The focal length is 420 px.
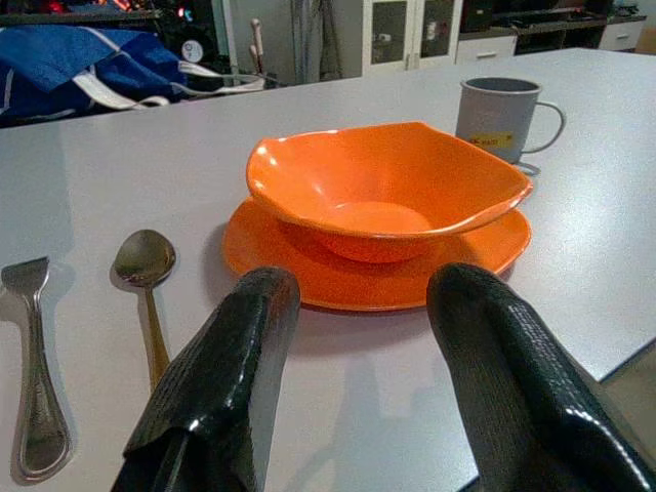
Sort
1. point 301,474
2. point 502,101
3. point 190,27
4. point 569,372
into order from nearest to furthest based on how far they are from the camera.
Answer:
point 569,372 < point 301,474 < point 502,101 < point 190,27

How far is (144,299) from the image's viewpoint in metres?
0.265

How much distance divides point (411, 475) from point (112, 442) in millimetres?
133

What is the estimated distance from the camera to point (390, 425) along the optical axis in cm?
19.3

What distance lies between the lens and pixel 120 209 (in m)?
0.364

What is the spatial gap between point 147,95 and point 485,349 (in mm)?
828

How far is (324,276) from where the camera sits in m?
0.270

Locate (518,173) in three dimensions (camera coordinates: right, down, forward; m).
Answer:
(0.127, -0.049, 0.279)

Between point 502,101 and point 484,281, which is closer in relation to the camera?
point 484,281

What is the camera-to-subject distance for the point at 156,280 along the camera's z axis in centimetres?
27.8

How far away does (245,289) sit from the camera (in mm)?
82

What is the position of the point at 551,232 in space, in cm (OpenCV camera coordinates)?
(17.6, -1.2, 32.8)

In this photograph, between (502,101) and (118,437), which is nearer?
(118,437)

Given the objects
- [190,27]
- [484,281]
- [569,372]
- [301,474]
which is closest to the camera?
[569,372]

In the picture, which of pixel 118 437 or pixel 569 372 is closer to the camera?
pixel 569 372

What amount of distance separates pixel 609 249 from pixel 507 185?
100mm

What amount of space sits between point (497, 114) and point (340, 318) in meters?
0.289

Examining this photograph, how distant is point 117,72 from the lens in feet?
2.381

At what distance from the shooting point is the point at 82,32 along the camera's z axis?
0.691m

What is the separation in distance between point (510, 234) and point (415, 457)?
181 mm

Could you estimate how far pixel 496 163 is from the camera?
302 millimetres

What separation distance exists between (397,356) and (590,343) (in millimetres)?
110

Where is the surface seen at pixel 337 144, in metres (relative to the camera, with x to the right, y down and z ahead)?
(0.006, -0.086, 0.349)
